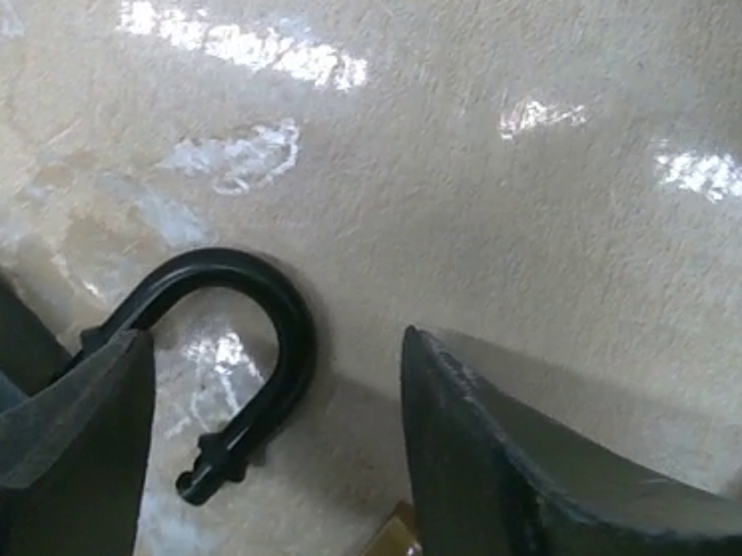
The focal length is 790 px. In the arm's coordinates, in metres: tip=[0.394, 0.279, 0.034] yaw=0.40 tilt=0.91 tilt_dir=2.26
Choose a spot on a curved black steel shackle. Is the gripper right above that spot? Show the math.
Curved black steel shackle: at (200, 270)
Spot straight below the gripper: (295, 339)
Offset right in the picture ≈ -0.020 m
Offset up in the picture ≈ 0.014 m
Picture right, in the arm's axes = (cos(yaw), sin(yaw)) = (cos(0.40), sin(0.40)) = (0.921, 0.389)
Picture up, in the arm's axes = (-sin(yaw), cos(yaw)) = (-0.389, 0.921)
Move = offset right × picture right + offset up × picture up = -0.020 × (0.921, 0.389) + 0.014 × (-0.389, 0.921) = (-0.024, 0.005) m
Target = tip + move = (0.394, 0.279) + (-0.024, 0.005) = (0.370, 0.284) m
Distance to move = √((-0.024)² + 0.005²) = 0.025 m
Lined up (within 0.02 m)? 0.025 ≥ 0.02, so no
